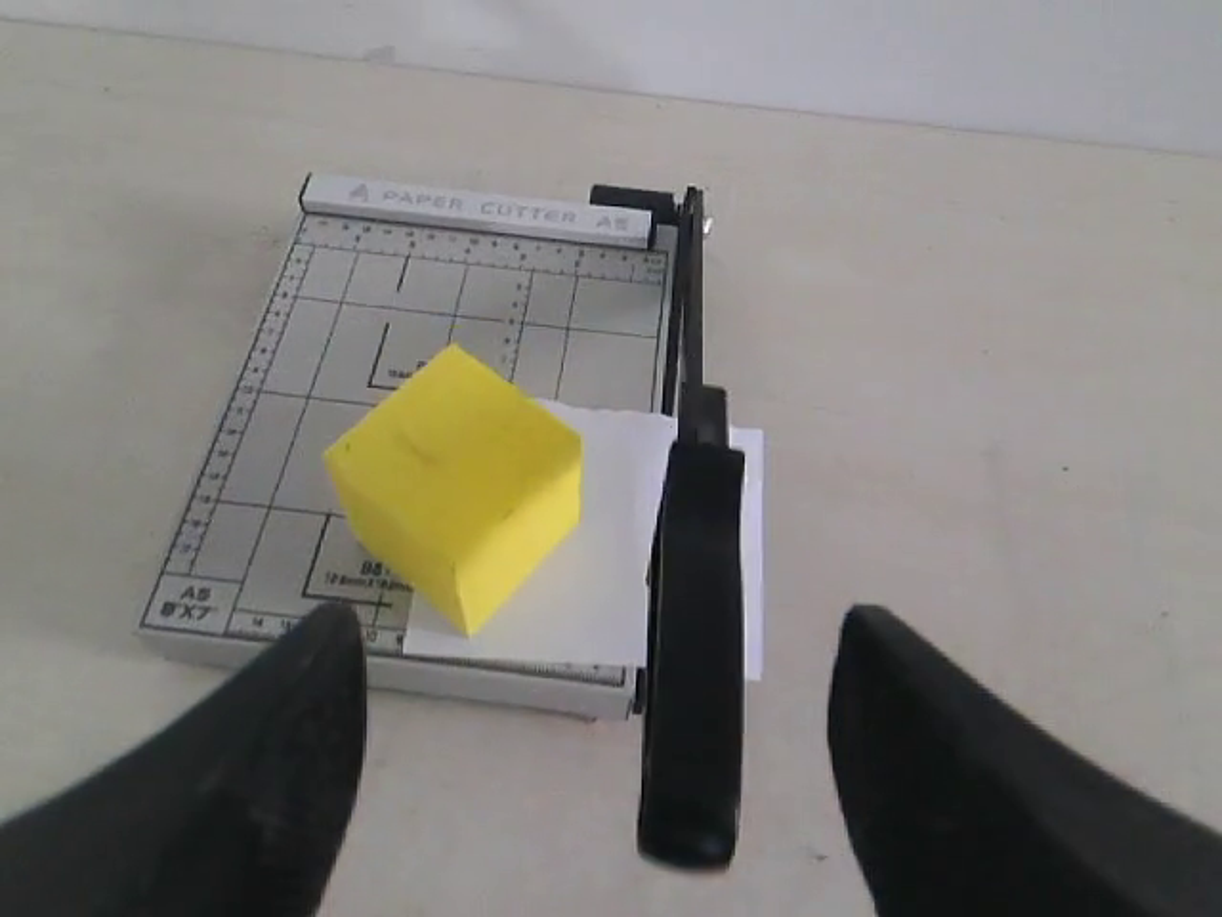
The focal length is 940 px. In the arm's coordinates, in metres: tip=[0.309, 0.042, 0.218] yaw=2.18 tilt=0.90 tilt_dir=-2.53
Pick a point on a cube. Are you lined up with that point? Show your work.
Cube: pixel (455, 478)
Where the gripper would land if lowered vertically: (592, 882)
Gap right in the picture ≈ -0.045 m
Gap up in the picture ≈ 0.106 m
Picture right, in the arm's axes = (cos(yaw), sin(yaw)) = (cos(2.18), sin(2.18)) = (-0.572, 0.820)
Picture up, in the arm's axes = (-sin(yaw), cos(yaw)) = (-0.820, -0.572)
Move = gap right * picture right + gap up * picture up = -0.045 * (-0.572, 0.820) + 0.106 * (-0.820, -0.572) = (-0.061, -0.098) m
New position = tip + move = (0.309, 0.042) + (-0.061, -0.098) = (0.248, -0.056) m
Length of the move = sqrt((-0.061)^2 + (-0.098)^2) = 0.115 m
Lined up (within 0.02 m)? 0.115 >= 0.02, so no
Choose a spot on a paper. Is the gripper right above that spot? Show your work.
Paper: pixel (579, 612)
Where the gripper would land if lowered vertically: (592, 882)
Gap right in the picture ≈ -0.005 m
Gap up in the picture ≈ 0.083 m
Picture right, in the arm's axes = (cos(yaw), sin(yaw)) = (cos(2.18), sin(2.18)) = (-0.572, 0.820)
Picture up, in the arm's axes = (-sin(yaw), cos(yaw)) = (-0.820, -0.572)
Move = gap right * picture right + gap up * picture up = -0.005 * (-0.572, 0.820) + 0.083 * (-0.820, -0.572) = (-0.065, -0.052) m
New position = tip + move = (0.309, 0.042) + (-0.065, -0.052) = (0.244, -0.010) m
Length of the move = sqrt((-0.065)^2 + (-0.052)^2) = 0.083 m
Lined up (within 0.02 m)? 0.083 >= 0.02, so no
